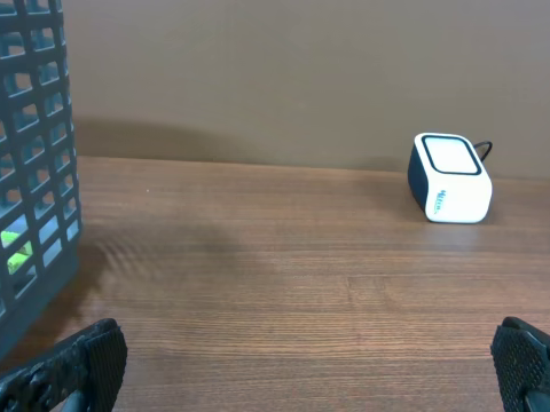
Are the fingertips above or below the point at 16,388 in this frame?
Above.
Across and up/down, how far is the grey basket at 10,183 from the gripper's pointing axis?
Left: 0.20m, down: 0.02m.
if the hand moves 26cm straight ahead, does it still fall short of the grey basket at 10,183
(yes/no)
No.
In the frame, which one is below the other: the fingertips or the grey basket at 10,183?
The fingertips.
